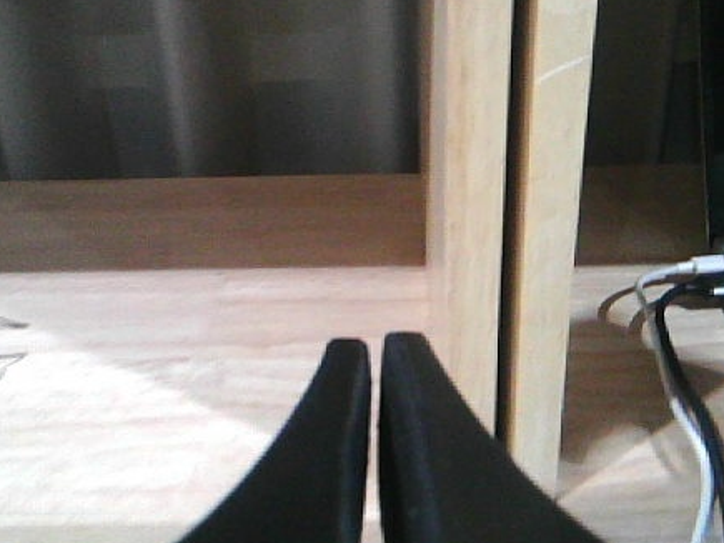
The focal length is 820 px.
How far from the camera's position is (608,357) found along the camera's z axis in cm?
38.9

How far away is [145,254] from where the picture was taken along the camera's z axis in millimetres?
485

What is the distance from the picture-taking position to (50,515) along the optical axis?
1.051ft

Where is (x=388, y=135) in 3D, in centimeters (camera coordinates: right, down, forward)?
(2.1, -10.5, 63.2)

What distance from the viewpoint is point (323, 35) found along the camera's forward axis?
59.9 centimetres

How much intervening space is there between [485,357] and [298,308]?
0.169 m

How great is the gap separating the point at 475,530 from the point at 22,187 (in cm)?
56.6

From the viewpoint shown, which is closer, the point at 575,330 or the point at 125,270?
the point at 575,330

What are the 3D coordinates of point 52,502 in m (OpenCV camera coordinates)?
(-0.116, 0.086, 0.325)

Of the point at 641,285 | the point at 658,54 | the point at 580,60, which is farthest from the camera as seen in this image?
the point at 658,54

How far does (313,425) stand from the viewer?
0.092m

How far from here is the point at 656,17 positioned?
22.26 inches

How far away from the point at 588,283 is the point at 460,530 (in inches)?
15.29

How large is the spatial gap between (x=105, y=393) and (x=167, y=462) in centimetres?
5.6

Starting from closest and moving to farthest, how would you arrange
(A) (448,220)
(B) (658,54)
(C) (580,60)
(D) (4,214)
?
(C) (580,60) < (A) (448,220) < (D) (4,214) < (B) (658,54)

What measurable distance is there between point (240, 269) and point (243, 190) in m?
0.110

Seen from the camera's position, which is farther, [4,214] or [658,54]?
[658,54]

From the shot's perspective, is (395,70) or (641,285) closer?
(641,285)

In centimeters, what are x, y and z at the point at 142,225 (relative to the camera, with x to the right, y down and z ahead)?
(-13.7, -2.9, 51.6)

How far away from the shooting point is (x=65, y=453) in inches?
13.61

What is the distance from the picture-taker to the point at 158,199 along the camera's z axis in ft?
1.811

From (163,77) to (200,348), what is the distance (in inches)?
11.64

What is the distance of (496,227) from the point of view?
0.828ft
